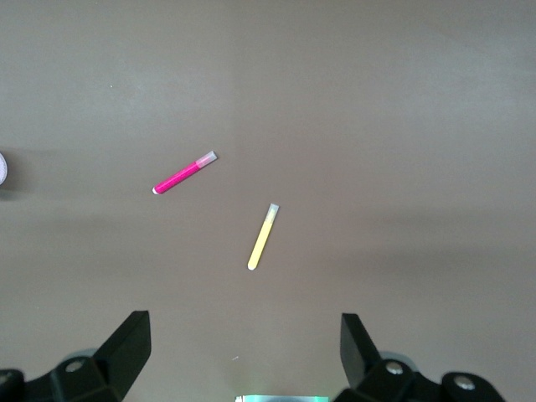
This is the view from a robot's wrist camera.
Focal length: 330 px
Horizontal side of the yellow pen located at (272, 211) where the fingertips appear: left
Gripper direction (vertical, image) to get away from the magenta-pink pen located at (203, 161): down.
The position of the magenta-pink pen located at (203, 161), relative to the yellow pen located at (272, 211) in the camera's left/right, up/down and forward/back directions, is 123 millimeters to the left, 90 millimeters up and 16 millimeters back.
